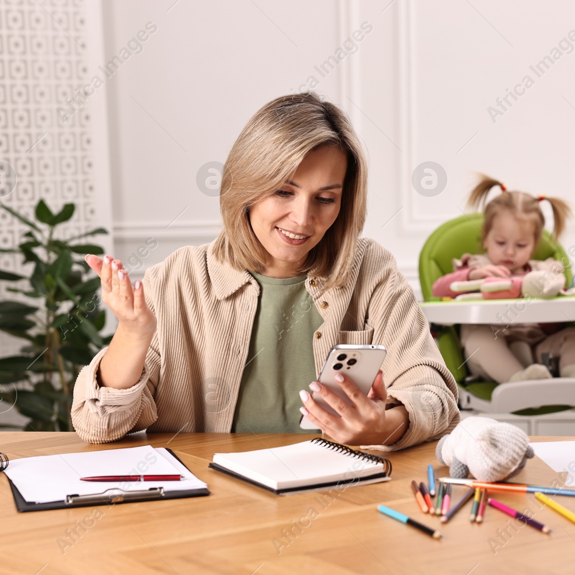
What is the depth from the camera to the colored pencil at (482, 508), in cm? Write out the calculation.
Edge pixels: (486, 488), (478, 523)
Real size across the line of sight ≈ 4.9 cm
Size in the image = √((486 − 478)² + (523 − 488)²) = 36 px
Focal length ≈ 720 px
Distance from the camera = focal length × real size ÷ size in the image = 720 × 4.9 ÷ 36 = 98.0 cm
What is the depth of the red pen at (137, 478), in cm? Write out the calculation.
Edge pixels: (79, 479), (182, 477)
Real size across the line of sight ≈ 15.5 cm
Size in the image = √((182 − 79)² + (479 − 477)²) = 103 px
Distance from the camera = focal length × real size ÷ size in the image = 720 × 15.5 ÷ 103 = 108.3 cm
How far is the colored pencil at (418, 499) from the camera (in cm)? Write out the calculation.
Edge pixels: (411, 481), (426, 513)
Real size across the line of sight ≈ 5.1 cm
Size in the image = √((426 − 411)² + (513 − 481)²) = 35 px
Distance from the camera = focal length × real size ÷ size in the image = 720 × 5.1 ÷ 35 = 104.9 cm
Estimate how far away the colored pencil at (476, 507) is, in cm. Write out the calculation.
Edge pixels: (479, 488), (472, 522)
Real size across the line of sight ≈ 4.8 cm
Size in the image = √((479 − 472)² + (522 − 488)²) = 35 px
Distance from the camera = focal length × real size ÷ size in the image = 720 × 4.8 ÷ 35 = 98.7 cm
